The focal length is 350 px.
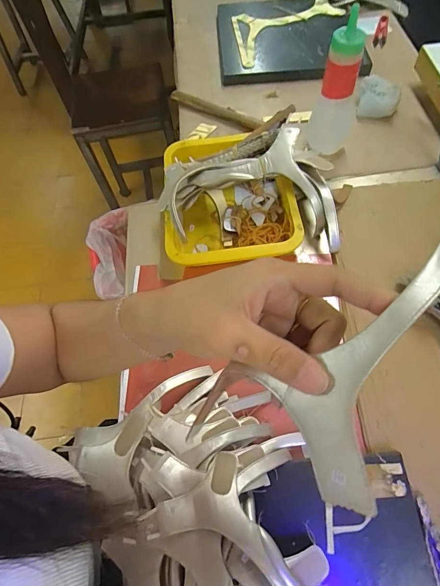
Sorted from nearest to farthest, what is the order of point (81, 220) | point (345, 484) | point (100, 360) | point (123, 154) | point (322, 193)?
point (345, 484), point (100, 360), point (322, 193), point (123, 154), point (81, 220)

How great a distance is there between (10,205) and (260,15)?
127.8 cm

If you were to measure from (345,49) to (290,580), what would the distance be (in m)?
0.62

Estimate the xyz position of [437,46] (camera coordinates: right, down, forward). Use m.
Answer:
(0.400, -0.451, 0.649)

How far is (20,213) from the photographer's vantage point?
1565mm

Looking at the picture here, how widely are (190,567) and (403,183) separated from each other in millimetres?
599

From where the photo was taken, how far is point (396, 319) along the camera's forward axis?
16.5cm

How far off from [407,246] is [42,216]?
152.1 centimetres

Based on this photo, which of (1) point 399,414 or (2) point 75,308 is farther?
(1) point 399,414

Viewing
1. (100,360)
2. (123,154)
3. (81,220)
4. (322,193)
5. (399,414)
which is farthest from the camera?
(81,220)

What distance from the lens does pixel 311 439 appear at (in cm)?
17.8

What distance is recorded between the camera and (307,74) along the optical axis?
720mm

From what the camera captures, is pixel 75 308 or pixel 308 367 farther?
pixel 75 308

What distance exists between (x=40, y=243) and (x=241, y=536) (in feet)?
5.16

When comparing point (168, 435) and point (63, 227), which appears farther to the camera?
point (63, 227)

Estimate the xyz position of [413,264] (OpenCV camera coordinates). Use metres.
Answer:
(0.284, -0.041, 0.504)

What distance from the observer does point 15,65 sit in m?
2.11

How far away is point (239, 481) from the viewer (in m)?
0.33

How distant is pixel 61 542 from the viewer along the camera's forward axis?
0.720ft

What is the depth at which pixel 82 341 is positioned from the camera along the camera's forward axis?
31.1 cm

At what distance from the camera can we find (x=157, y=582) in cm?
27.4

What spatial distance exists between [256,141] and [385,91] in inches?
11.77

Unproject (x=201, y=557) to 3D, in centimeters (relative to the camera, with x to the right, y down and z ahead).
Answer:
(-1.5, 22.0, 28.1)
